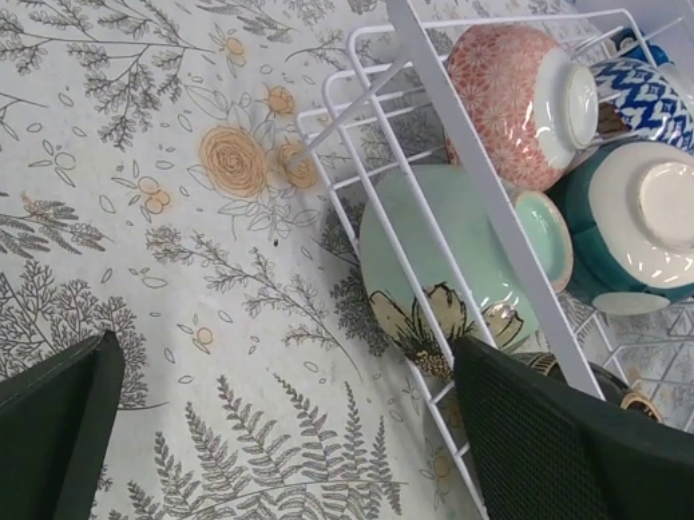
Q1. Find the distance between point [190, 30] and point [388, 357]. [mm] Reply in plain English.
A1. ~204 millimeters

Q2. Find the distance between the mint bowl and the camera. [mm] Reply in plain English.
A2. 271 millimeters.

